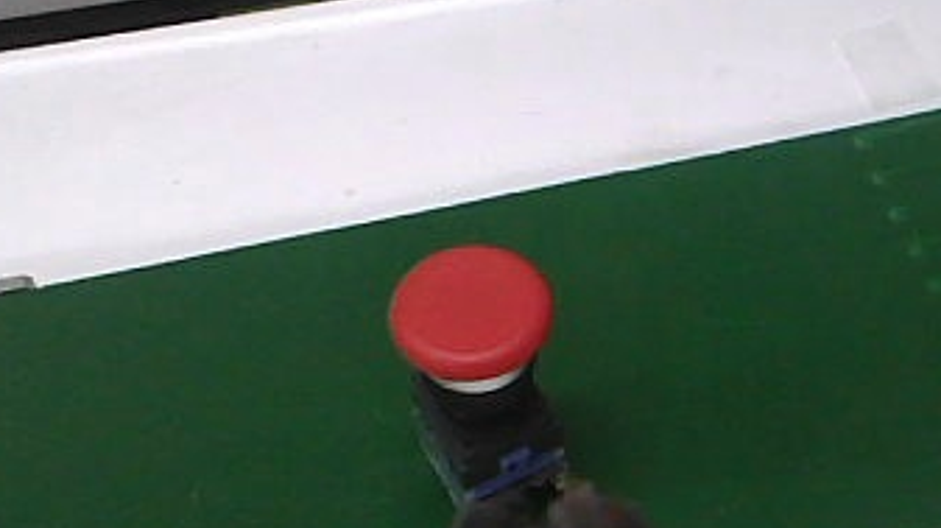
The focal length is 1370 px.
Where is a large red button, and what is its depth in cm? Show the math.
Position in the image: (470, 311)
Edge pixels: (392, 314), (551, 314)
Size in pixels = 551 - 392 = 159 px
Physical size ≈ 3.6 cm
Distance = focal length · physical size / size in pixels = 1370 · 3.6 / 159 = 31.0 cm
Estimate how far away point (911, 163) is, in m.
0.43
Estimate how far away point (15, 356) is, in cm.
40.4
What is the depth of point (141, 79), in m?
0.57
